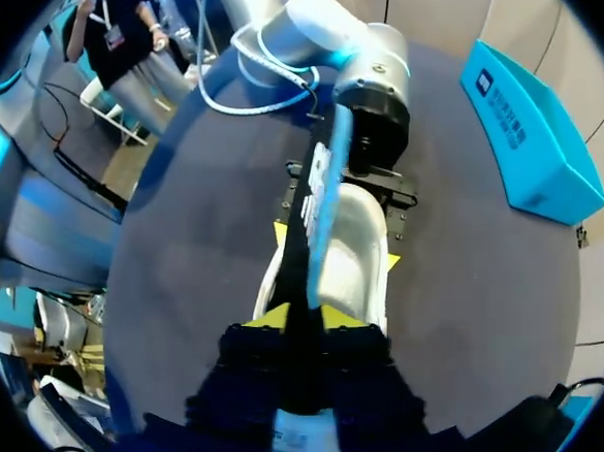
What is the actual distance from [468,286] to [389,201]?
15.9 cm

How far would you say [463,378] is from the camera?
6.46 inches

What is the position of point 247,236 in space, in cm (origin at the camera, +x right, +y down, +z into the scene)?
(-6.5, 1.3, 25.3)

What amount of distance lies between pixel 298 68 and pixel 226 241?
253 mm

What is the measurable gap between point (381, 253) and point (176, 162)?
0.338 m

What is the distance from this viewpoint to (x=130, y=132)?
1306mm

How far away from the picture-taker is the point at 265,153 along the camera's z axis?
0.293 meters

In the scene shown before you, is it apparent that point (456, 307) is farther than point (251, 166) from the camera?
No

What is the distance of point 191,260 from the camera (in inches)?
9.80

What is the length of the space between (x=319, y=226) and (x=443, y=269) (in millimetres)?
202

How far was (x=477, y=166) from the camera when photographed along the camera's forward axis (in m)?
0.260

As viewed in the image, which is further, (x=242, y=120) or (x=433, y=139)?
(x=242, y=120)

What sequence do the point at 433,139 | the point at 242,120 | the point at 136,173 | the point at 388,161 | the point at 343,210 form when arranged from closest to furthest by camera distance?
the point at 343,210
the point at 388,161
the point at 433,139
the point at 242,120
the point at 136,173

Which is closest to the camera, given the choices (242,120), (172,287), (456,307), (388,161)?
(388,161)

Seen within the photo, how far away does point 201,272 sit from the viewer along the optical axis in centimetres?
24.3

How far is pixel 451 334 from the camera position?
0.619 ft

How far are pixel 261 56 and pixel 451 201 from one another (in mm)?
323

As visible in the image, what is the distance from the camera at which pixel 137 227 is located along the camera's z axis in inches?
10.81

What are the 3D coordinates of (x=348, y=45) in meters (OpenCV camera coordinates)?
(0.058, -0.232, 0.204)

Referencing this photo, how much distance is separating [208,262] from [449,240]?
30.2 cm

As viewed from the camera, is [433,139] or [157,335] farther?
[433,139]

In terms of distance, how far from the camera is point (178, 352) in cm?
20.9

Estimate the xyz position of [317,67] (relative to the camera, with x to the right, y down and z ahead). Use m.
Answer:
(0.031, -0.335, 0.371)
